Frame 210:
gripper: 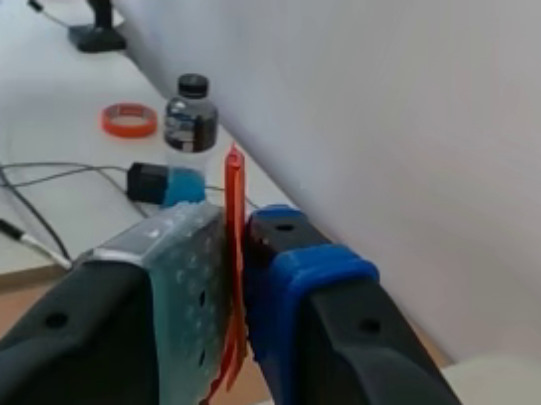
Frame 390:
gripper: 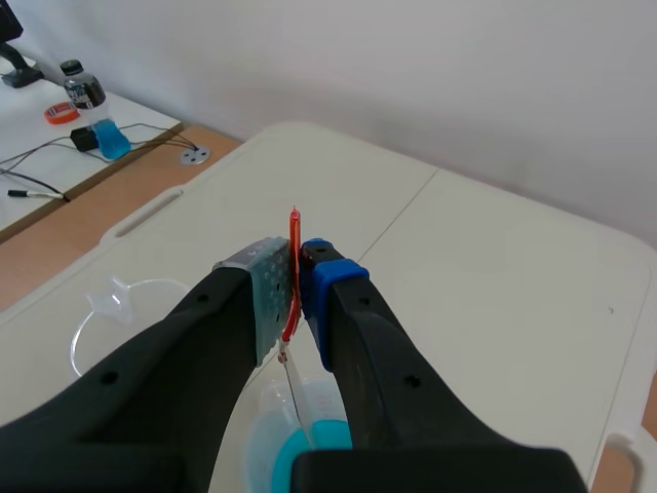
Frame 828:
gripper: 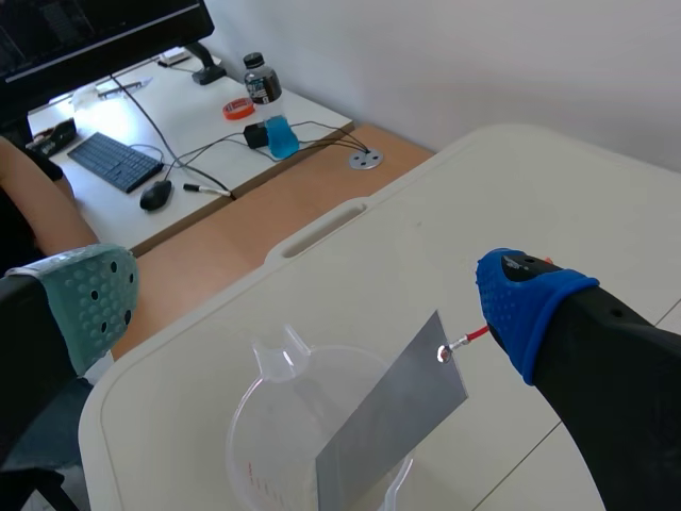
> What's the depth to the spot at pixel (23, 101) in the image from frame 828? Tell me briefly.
About 1.04m.
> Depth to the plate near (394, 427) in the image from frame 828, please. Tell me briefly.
0.19m, roughly.
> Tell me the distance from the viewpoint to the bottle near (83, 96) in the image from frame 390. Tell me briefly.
I'd say 0.85m.
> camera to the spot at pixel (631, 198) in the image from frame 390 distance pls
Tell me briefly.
I'd say 0.54m.
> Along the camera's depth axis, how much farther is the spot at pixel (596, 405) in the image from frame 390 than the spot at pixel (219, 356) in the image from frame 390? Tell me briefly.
Roughly 0.23m farther from the camera.
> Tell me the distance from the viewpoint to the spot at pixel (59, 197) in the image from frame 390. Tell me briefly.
0.88m from the camera.
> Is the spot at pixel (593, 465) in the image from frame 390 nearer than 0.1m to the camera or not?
No.
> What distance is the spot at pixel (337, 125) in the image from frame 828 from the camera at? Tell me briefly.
Estimated at 1.00m.
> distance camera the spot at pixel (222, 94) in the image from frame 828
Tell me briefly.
Around 1.29m.
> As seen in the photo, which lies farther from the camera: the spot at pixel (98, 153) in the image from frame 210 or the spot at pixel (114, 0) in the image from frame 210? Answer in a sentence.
The spot at pixel (114, 0) in the image from frame 210 is deeper.
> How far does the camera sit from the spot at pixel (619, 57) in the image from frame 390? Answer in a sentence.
The spot at pixel (619, 57) in the image from frame 390 sits about 0.45m away.
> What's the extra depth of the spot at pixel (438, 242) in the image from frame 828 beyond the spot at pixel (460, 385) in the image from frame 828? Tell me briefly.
Estimated 0.23m.
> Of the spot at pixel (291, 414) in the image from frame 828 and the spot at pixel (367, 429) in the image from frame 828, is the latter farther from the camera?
No.
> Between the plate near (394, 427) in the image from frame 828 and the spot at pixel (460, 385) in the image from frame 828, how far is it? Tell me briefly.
I'd say 0.05m.
